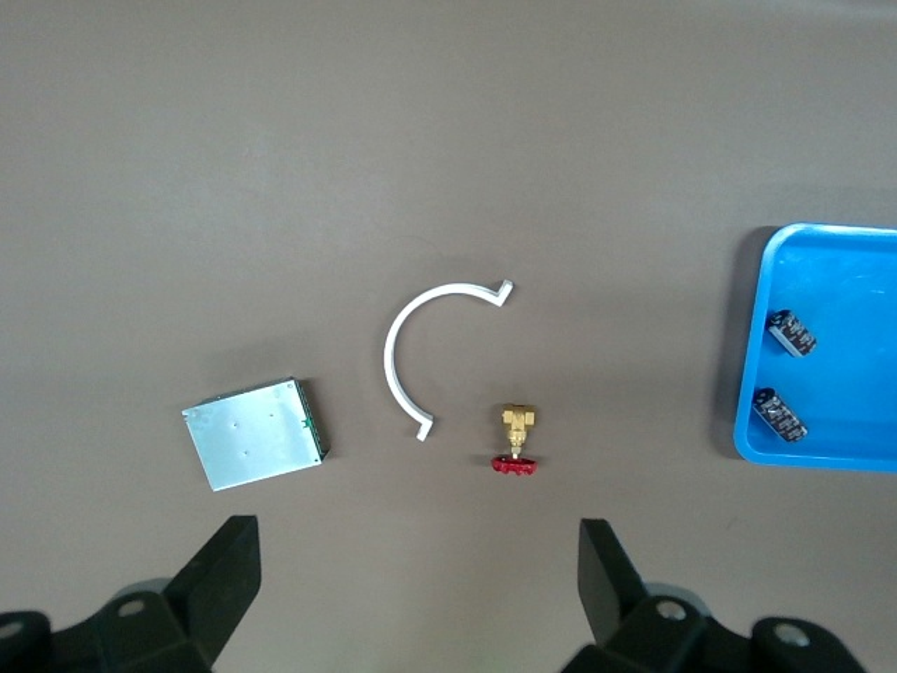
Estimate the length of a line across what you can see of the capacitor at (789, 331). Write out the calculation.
True size ≈ 5.6 cm
Edge pixels: (773, 313), (809, 353)
Apparent size = √((809 − 773)² + (353 − 313)²) = 54 px
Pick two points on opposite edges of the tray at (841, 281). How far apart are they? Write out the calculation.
True size ≈ 26.2 cm
Edge pixels: (813, 467), (827, 226)
Apparent size = √((827 − 813)² + (467 − 226)²) = 241 px
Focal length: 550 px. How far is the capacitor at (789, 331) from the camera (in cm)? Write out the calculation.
Depth = focal length × true size / apparent size = 550 × 5.6 / 54 = 57.0 cm
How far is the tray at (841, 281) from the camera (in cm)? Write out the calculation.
Depth = focal length × true size / apparent size = 550 × 26.2 / 241 = 59.8 cm
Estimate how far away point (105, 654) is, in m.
0.093
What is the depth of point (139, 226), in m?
0.589
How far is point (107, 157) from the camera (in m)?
0.576
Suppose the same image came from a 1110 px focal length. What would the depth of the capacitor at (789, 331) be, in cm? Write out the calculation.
Depth = focal length × true size / apparent size = 1110 × 5.6 / 54 = 115.1 cm
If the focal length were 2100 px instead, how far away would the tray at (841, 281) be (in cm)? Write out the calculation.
Depth = focal length × true size / apparent size = 2100 × 26.2 / 241 = 228.3 cm
